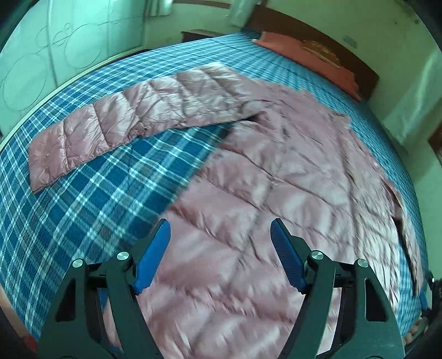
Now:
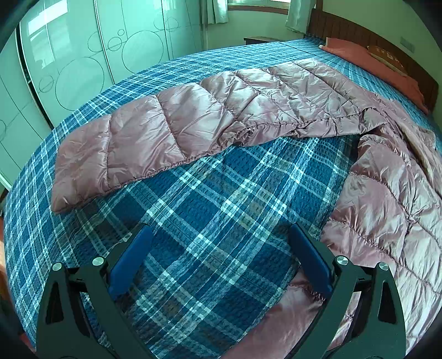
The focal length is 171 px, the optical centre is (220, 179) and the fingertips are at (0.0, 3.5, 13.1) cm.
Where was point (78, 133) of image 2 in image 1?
[43, 137]
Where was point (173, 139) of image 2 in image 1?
[103, 137]
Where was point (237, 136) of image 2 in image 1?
[138, 132]
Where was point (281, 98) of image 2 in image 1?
[176, 101]
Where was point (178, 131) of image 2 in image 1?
[106, 132]
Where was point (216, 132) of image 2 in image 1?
[127, 131]
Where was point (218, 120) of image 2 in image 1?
[129, 123]
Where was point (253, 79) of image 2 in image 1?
[161, 87]
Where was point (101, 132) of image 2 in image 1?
[59, 135]
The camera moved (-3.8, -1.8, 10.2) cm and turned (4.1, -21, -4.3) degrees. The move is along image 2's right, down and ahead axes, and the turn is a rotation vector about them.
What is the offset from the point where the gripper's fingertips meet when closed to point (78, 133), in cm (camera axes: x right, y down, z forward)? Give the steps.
Same point in image 1: (43, 137)
Lens distortion: too large to triangulate
Depth by eye ≈ 14.2 cm
Right of the camera ≈ -16.3 cm
Down from the camera ≈ -5.3 cm
From the fingertips = (right, down, depth) - fingertips = (-16.3, -5.3, 14.2) - (0.0, 3.5, 13.1) = (-16.3, -8.8, 1.1) cm
Between the fingers? no
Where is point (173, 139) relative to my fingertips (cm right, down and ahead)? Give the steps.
Same point in image 1: (103, 137)
Lens distortion: too large to triangulate
Depth by eye ≈ 13.8 cm
Right of the camera ≈ -3.9 cm
Down from the camera ≈ -3.4 cm
From the fingertips = (right, down, depth) - fingertips = (-3.9, -3.4, 13.8) - (0.0, 3.5, 13.1) = (-3.9, -6.9, 0.7) cm
Between the fingers? no
